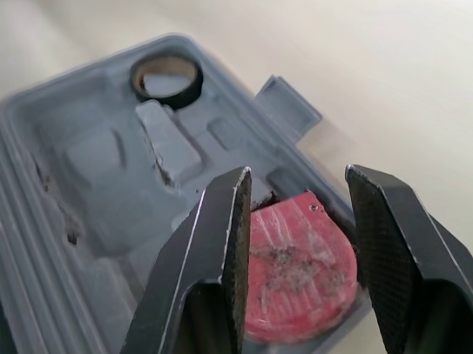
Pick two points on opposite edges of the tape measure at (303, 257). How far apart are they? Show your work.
True size ≈ 6.5 cm
Opposite edges: (299, 341), (307, 191)
Size in the image = sqrt((307 - 299)^2 + (341 - 191)^2) = 150 px
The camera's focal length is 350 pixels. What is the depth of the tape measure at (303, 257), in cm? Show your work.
Distance = focal length * true size / size in the image = 350 * 6.5 / 150 = 15.2 cm
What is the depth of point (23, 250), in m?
0.142
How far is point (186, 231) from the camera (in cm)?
6.6
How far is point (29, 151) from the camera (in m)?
0.177
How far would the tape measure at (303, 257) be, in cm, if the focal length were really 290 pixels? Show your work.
Distance = focal length * true size / size in the image = 290 * 6.5 / 150 = 12.6 cm
